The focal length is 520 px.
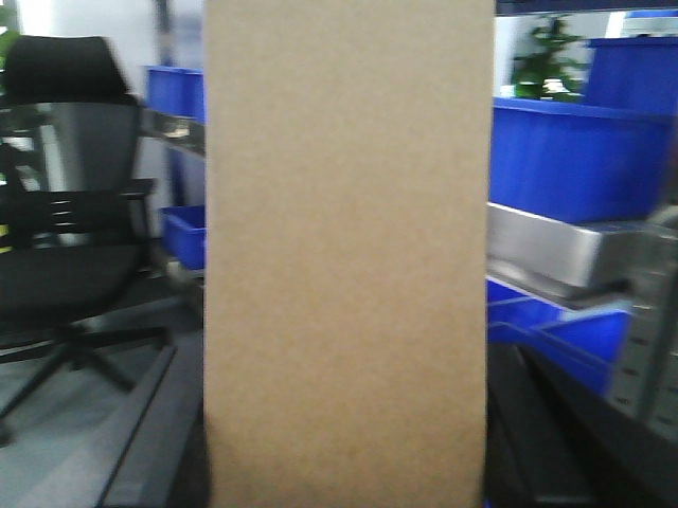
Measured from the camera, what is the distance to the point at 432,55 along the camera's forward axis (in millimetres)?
85

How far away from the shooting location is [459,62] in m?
0.085

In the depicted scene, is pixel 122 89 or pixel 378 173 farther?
pixel 122 89

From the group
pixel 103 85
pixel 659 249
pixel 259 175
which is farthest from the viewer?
pixel 103 85

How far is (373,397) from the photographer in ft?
0.287

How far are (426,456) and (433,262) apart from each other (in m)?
0.032

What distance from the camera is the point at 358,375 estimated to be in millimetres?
87

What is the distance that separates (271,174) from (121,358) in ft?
7.453

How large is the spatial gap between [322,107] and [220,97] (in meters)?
0.016

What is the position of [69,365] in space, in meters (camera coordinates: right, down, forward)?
(-1.067, 0.516, 2.066)

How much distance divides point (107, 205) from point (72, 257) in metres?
0.258

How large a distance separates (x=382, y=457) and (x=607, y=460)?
0.034 metres

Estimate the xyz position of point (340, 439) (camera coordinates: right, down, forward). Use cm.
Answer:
(0.0, 3.4, 8.7)

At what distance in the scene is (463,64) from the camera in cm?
8.5

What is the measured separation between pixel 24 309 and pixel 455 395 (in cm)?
167.6

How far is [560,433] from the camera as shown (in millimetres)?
81

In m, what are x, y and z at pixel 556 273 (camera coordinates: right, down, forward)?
(0.299, 0.054, 0.729)

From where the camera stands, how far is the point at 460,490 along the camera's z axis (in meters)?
0.088

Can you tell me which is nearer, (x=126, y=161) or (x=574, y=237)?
(x=574, y=237)

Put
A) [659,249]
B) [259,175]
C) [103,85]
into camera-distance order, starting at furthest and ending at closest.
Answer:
[103,85] → [659,249] → [259,175]

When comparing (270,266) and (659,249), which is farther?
(659,249)

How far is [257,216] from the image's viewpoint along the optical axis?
0.085 meters

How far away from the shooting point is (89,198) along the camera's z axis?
1.920 metres
